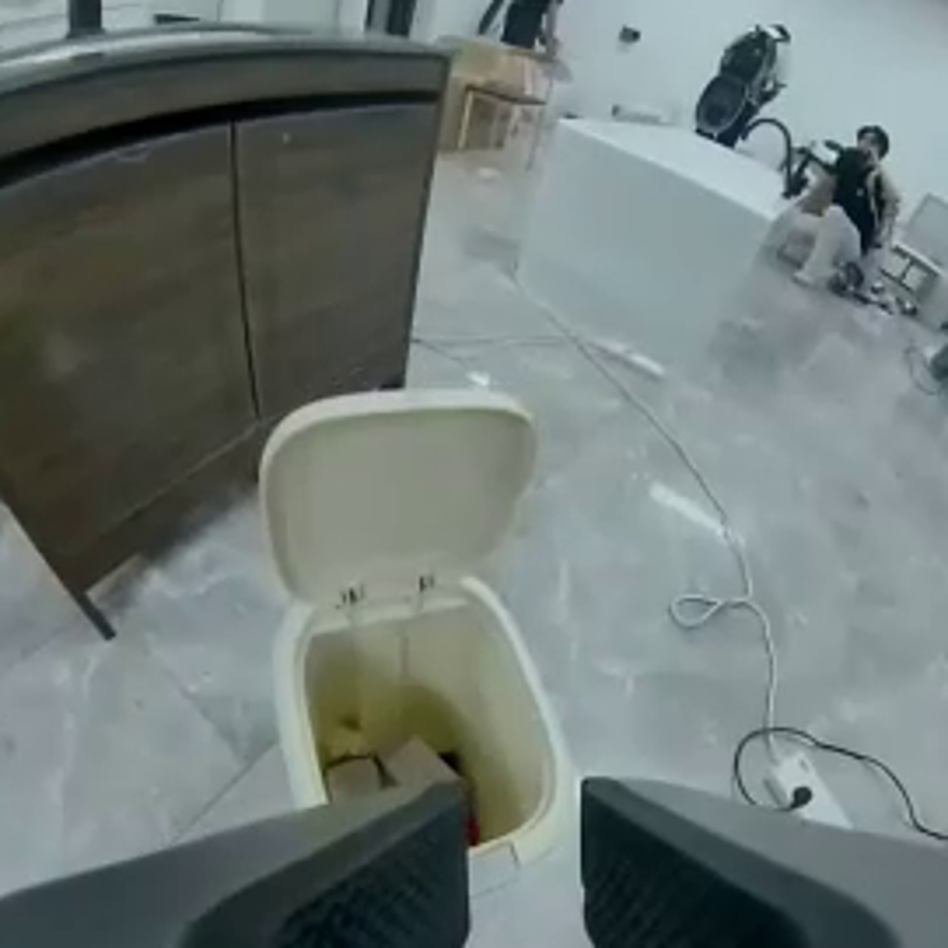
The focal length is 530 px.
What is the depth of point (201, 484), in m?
0.741
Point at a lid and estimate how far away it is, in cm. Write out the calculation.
Location: (383, 491)
Edges: (263, 511), (530, 471)
Apparent size = sqrt((530 - 263)^2 + (511 - 471)^2) = 270 px
Physical size ≈ 18.6 cm
Depth = focal length * physical size / apparent size = 530 * 18.6 / 270 = 36.5 cm
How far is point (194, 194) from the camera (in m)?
0.466
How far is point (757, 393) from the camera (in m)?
1.742
